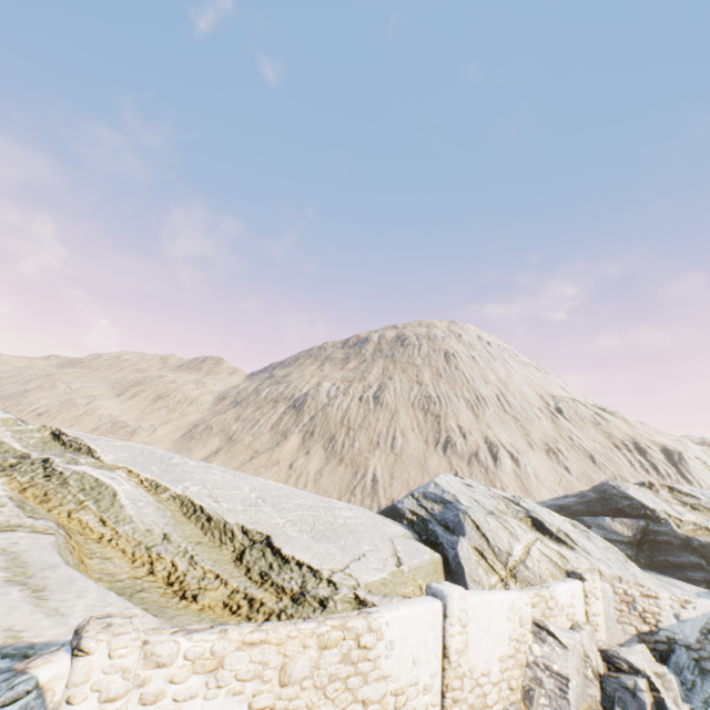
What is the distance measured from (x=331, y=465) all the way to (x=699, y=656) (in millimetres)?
37164

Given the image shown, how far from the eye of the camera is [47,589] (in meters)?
6.05

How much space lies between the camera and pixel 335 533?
37.0 feet

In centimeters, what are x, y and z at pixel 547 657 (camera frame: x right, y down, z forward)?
(475, 746, 876)

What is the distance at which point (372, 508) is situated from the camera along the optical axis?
36.9 meters

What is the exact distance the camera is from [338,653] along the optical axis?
598 cm

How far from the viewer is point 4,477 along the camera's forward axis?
9164 millimetres

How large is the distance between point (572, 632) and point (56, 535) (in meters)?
12.6

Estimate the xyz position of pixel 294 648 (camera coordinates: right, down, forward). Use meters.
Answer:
(-0.95, 4.61, 5.58)

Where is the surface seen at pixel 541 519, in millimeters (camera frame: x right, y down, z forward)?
(8108, 7146, 15398)

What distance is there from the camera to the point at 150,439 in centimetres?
5538

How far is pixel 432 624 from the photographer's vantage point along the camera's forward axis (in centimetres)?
723

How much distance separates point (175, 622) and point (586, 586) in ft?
37.6

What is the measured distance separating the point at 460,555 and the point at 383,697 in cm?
640

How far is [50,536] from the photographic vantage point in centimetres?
728

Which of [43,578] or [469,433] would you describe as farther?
[469,433]

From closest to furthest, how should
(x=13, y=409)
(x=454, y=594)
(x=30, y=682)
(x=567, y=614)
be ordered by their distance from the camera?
(x=30, y=682) → (x=454, y=594) → (x=567, y=614) → (x=13, y=409)

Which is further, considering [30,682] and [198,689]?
[198,689]

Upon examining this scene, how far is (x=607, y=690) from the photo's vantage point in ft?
30.2

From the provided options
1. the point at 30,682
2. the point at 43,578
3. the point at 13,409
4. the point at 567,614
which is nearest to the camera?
the point at 30,682

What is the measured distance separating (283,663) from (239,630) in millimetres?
929

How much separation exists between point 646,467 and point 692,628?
44.5 m
